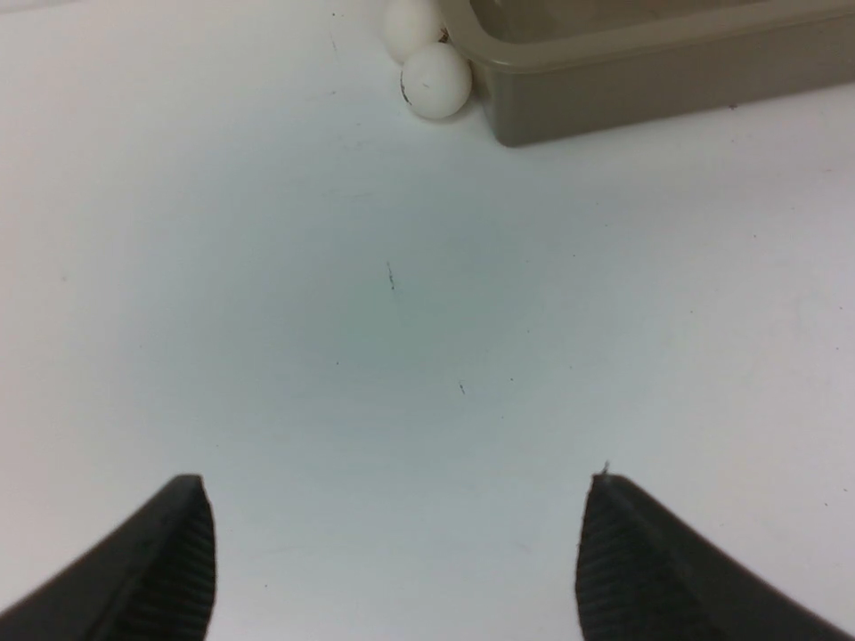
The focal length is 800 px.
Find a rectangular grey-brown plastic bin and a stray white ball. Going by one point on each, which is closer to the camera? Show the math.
Rectangular grey-brown plastic bin: at (587, 65), depth ≈ 37.2 cm
Stray white ball: at (436, 69), depth ≈ 42.7 cm
Comparison: 37.2 < 42.7
Answer: rectangular grey-brown plastic bin
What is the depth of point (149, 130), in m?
0.457
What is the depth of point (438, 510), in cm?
34.3
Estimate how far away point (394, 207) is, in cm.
42.6
